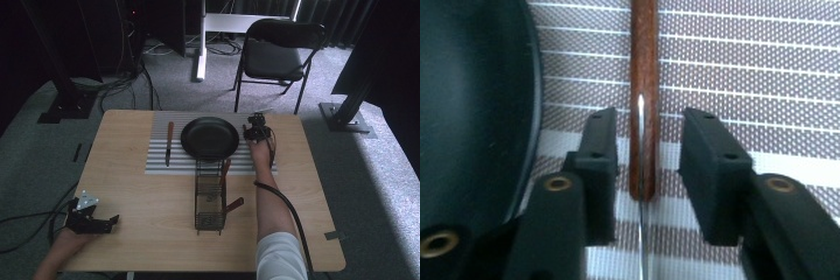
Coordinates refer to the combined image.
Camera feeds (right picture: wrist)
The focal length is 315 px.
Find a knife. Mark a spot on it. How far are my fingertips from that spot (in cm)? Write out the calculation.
Where the fingertips would meet: at (643, 139), depth ≈ 11.2 cm
Knife: at (642, 69), depth ≈ 12.5 cm
Forward = object depth - fingertip depth = 12.5 - 11.2 = 1.3 cm
Right of the fingertips ≈ 0.1 cm
Down from the fingertips ≈ -2.7 cm
Total distance = sqrt(forward^2 + right^2 + down^2) = sqrt(1.3^2 + 0.1^2 + (-2.7)^2) = 3.0 cm
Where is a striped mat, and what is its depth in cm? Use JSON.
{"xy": [762, 42], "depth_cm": 14.1}
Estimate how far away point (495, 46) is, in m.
0.132
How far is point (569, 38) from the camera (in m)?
0.149
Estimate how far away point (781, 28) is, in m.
0.142
